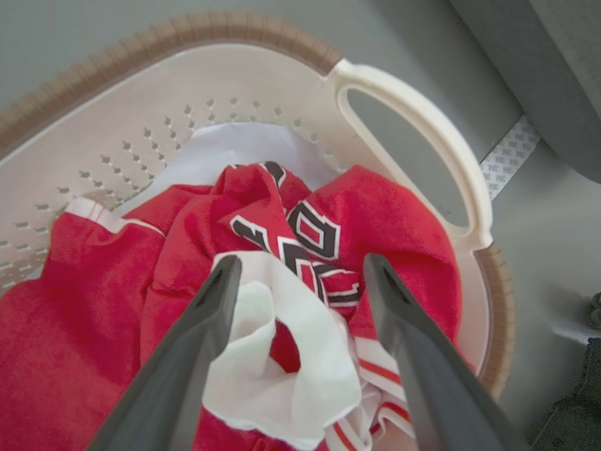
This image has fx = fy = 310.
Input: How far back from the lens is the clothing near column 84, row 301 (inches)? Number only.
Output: 6.3
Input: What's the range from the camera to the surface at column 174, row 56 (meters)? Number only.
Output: 0.136
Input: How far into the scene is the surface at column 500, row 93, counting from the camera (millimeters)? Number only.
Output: 372
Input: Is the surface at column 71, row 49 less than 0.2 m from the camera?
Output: no
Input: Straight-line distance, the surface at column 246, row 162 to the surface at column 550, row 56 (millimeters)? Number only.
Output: 285
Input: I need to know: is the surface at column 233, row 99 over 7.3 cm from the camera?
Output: yes
